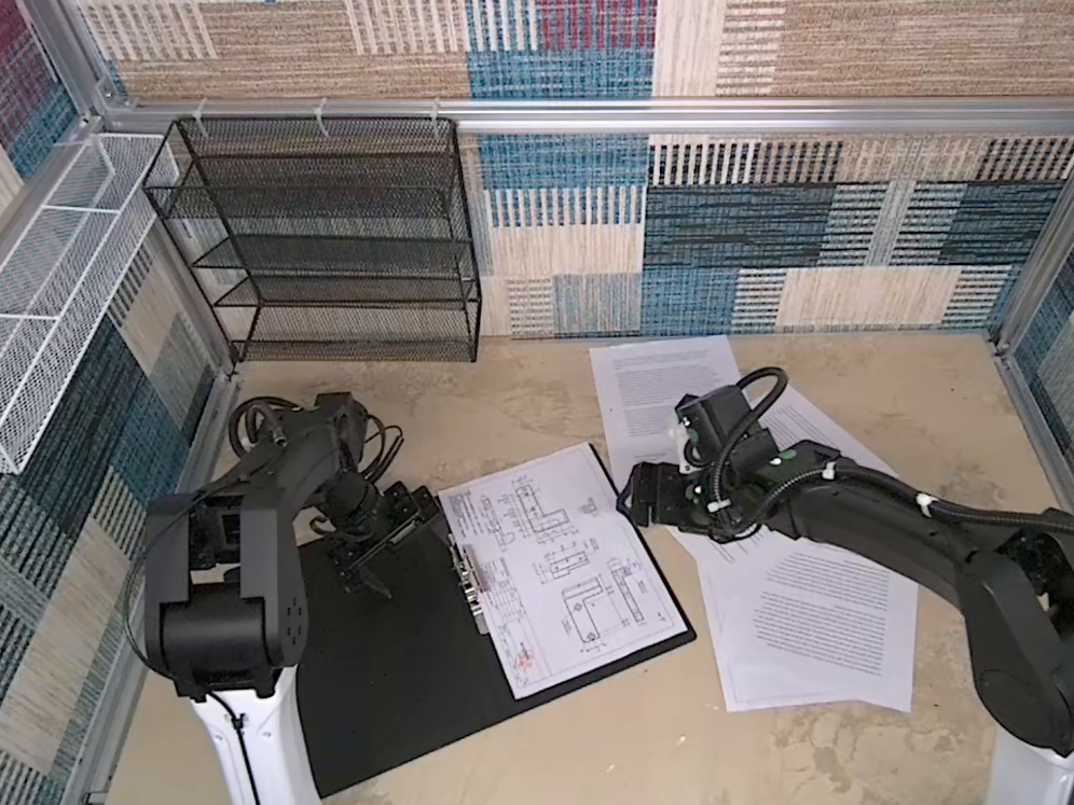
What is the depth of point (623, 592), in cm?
96.6
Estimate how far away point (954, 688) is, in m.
0.895
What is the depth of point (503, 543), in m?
1.011
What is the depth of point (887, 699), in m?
0.881
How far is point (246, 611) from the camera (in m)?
0.553
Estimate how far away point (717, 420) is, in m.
0.752
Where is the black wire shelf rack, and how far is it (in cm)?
(311, 240), 113.1 cm
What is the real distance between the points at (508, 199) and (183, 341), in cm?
51.4
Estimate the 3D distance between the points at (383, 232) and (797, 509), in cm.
71.4
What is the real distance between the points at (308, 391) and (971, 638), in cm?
94.4
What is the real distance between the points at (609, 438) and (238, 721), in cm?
63.5
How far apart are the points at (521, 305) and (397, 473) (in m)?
0.316
